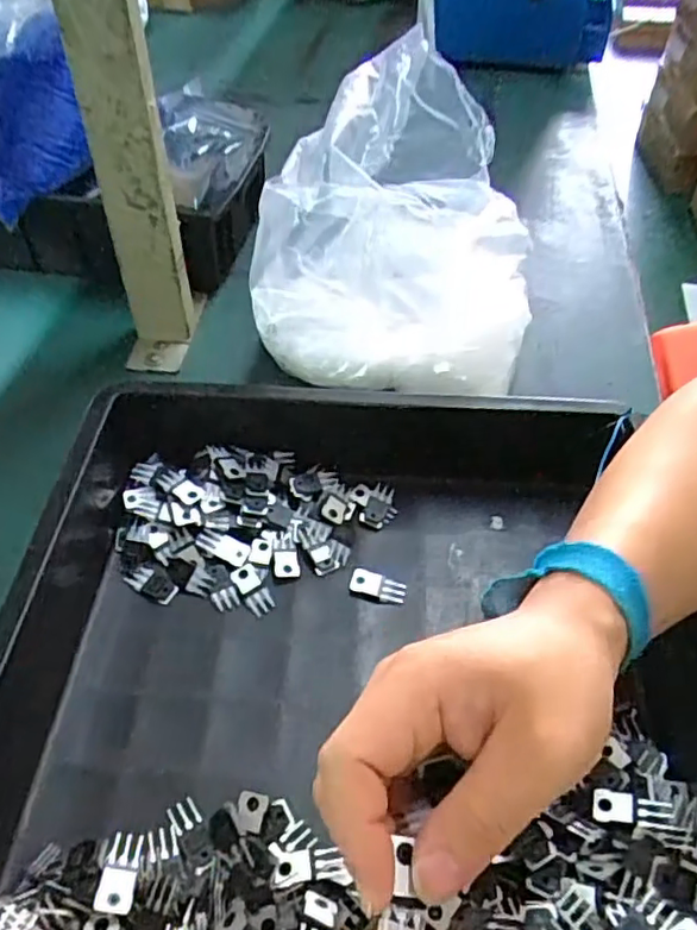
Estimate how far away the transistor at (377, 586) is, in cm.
44.9
